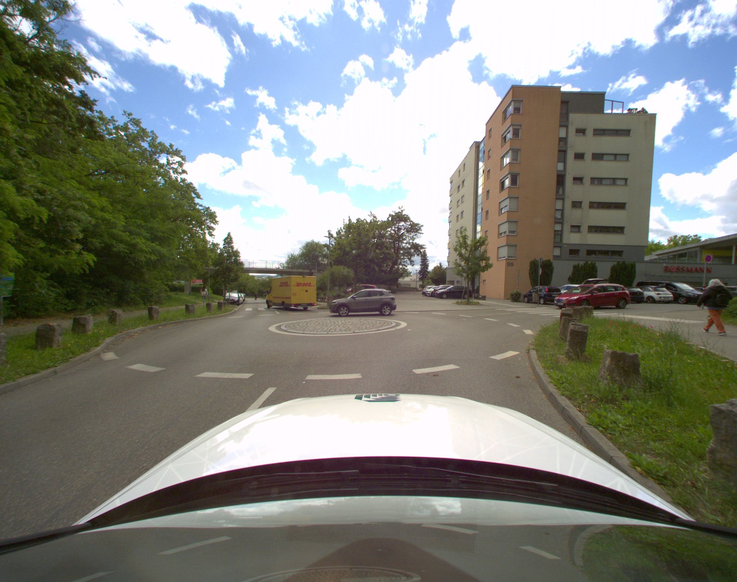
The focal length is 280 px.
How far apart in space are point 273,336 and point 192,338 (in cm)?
259

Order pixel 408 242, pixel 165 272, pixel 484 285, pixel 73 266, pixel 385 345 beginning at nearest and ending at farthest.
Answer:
pixel 385 345, pixel 73 266, pixel 165 272, pixel 484 285, pixel 408 242

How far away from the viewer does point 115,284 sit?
15912 mm

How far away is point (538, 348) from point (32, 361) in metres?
10.1

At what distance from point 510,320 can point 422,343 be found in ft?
24.2

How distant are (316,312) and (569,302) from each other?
16789mm

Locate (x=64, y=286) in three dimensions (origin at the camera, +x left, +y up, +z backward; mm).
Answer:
(14808, 113, -13223)

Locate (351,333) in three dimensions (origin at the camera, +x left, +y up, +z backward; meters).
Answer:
(0.78, -1.51, -9.48)

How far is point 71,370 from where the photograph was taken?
5.41 meters

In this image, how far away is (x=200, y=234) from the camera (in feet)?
107

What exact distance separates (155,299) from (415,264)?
38.8 metres

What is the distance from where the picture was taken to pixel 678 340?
6.85m

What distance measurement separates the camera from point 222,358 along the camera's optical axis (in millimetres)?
6143

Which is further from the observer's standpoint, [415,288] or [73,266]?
[415,288]

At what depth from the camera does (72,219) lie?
26.3ft

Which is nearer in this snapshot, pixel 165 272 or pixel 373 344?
pixel 373 344

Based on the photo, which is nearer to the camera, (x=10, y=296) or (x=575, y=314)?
(x=575, y=314)

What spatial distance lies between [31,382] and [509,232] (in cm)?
3548

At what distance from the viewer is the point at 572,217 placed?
104 ft

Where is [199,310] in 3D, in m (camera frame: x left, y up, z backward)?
(9.92, -1.17, -15.74)

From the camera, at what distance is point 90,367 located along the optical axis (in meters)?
5.52

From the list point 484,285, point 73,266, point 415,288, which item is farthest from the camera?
point 415,288

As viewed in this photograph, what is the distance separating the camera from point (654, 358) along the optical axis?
501cm
